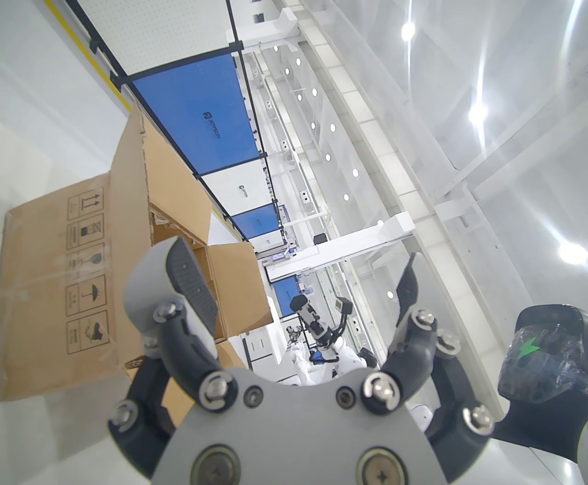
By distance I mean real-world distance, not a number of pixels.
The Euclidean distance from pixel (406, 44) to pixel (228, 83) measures 3.90 meters.
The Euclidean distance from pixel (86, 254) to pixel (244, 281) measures 0.35 meters.
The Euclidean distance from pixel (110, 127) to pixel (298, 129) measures 6.85 meters.
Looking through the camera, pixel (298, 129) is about 7.54 meters away.
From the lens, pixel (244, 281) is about 0.56 meters away.
